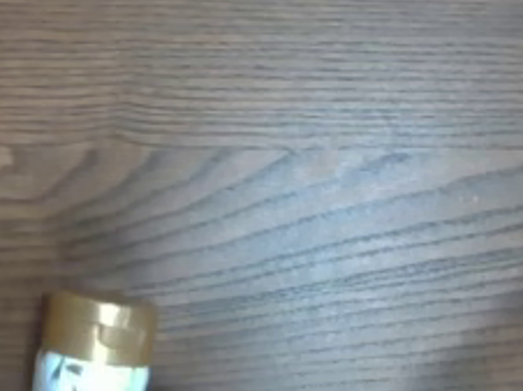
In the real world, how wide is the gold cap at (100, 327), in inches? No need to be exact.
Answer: 1 in
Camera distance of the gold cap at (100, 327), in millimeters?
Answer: 302 mm
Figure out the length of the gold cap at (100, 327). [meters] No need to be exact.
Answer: 0.05 m
